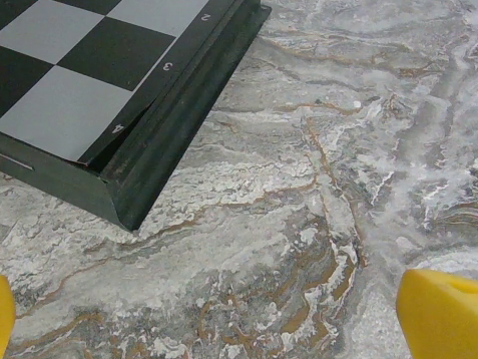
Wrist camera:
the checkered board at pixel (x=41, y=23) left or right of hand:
left
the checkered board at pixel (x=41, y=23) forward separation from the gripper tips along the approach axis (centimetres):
13
